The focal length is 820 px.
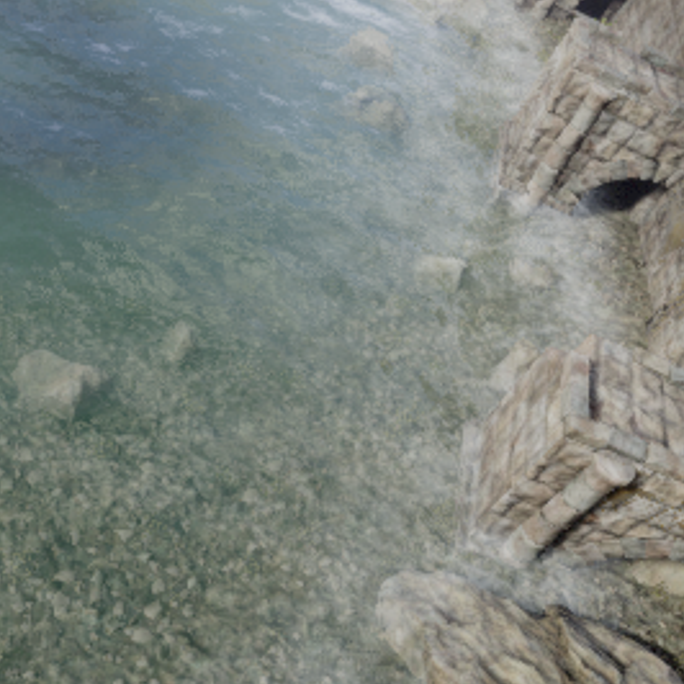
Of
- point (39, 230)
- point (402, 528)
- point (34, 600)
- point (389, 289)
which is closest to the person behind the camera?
point (34, 600)

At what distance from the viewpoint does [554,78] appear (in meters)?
17.4

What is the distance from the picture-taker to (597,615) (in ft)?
37.6

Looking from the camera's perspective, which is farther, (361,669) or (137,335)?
(137,335)

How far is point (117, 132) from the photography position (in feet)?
58.5

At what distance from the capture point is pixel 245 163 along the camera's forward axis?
59.7 feet

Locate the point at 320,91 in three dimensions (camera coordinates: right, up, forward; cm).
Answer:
(-52, 619, 2085)

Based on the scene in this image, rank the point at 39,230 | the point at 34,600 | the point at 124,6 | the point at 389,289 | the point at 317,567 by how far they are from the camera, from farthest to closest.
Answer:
the point at 124,6 → the point at 389,289 → the point at 39,230 → the point at 317,567 → the point at 34,600

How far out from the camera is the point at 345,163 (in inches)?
747

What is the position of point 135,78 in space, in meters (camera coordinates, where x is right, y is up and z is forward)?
(-4.74, 6.00, 19.34)

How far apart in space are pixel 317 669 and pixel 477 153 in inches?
538

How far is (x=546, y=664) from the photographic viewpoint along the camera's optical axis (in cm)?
999

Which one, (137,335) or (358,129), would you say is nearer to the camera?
(137,335)

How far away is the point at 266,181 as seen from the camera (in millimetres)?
17824

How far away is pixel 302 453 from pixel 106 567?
11.3ft

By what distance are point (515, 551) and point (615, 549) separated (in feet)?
4.60

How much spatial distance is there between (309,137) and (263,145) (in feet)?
4.00

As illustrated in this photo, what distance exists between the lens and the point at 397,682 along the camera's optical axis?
1039cm

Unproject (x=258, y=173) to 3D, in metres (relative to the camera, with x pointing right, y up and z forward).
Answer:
(-1.79, 3.59, 18.04)

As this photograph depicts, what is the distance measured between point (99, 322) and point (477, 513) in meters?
6.93

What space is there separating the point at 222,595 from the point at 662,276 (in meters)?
11.2

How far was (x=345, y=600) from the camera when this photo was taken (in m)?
11.1

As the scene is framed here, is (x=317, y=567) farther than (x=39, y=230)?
No
